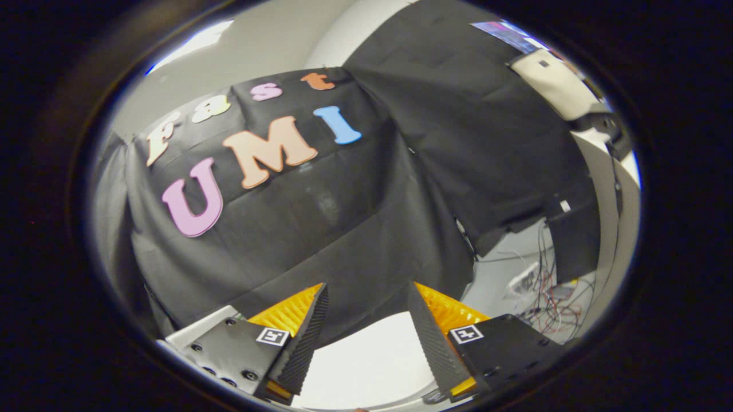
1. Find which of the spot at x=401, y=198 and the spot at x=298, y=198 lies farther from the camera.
Looks like the spot at x=401, y=198.
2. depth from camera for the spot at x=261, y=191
Around 0.621 m.
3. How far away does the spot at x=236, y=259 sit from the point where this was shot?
0.530 m.
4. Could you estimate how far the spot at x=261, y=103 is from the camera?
Around 0.649 m.
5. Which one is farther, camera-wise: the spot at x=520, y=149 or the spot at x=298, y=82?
The spot at x=298, y=82 is deeper.
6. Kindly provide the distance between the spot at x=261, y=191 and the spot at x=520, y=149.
It comes to 1.132 m.
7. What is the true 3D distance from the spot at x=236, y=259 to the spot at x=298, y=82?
Straight line: 1.079 m.
